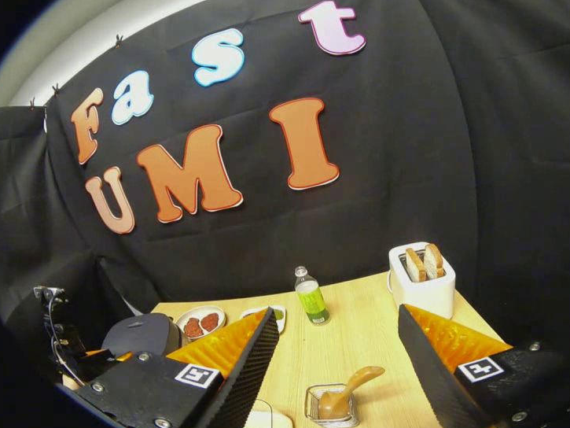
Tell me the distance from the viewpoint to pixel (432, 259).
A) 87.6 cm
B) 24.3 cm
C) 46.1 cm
C
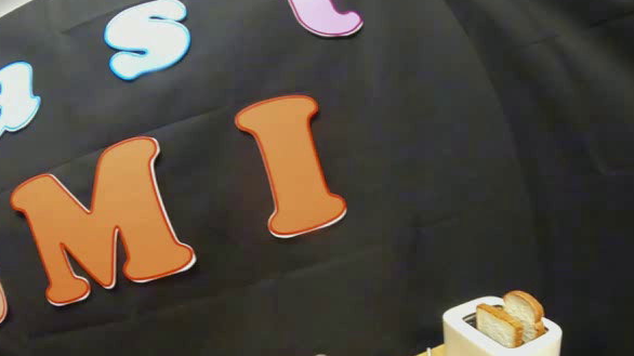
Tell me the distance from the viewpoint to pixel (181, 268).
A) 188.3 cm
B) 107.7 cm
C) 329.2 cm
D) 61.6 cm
D
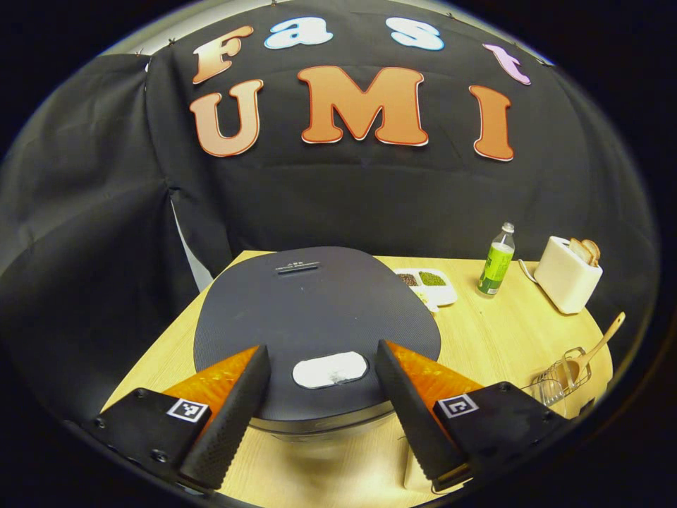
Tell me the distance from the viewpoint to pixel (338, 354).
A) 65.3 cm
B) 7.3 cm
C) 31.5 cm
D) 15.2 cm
D
